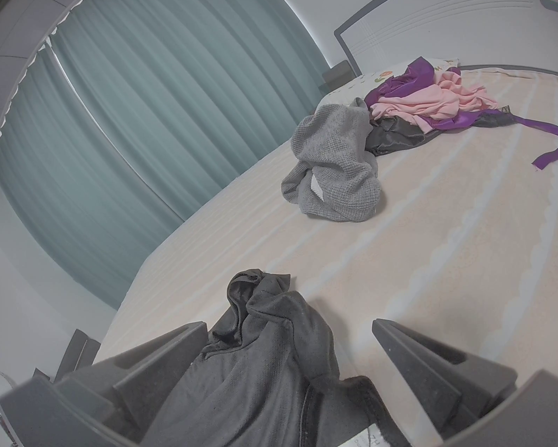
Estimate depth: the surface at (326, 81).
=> Estimated at 4.1 feet.
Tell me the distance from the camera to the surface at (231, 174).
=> Its depth is about 4.5 feet.
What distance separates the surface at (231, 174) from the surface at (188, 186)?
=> That's roughly 1.2 feet.
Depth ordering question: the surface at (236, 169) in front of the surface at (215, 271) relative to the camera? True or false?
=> False.
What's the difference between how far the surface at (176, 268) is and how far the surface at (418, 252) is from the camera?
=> Around 1.2 feet, I think.
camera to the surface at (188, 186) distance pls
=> Roughly 4.4 feet from the viewpoint.
